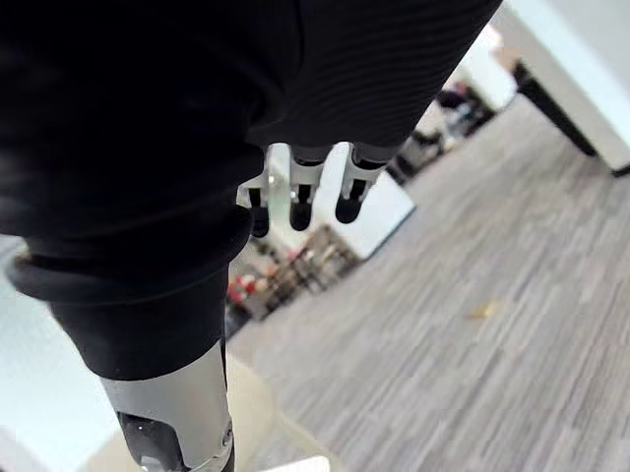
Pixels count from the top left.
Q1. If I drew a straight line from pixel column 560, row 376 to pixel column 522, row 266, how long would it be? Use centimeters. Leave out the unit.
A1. 62

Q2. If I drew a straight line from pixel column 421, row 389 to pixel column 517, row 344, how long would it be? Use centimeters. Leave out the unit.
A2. 40

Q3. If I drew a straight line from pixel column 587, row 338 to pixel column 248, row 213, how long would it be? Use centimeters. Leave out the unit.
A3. 116

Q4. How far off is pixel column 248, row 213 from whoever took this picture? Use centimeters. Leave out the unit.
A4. 7

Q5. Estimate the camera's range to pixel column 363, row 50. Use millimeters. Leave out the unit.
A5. 63

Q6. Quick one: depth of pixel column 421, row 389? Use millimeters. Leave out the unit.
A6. 1210

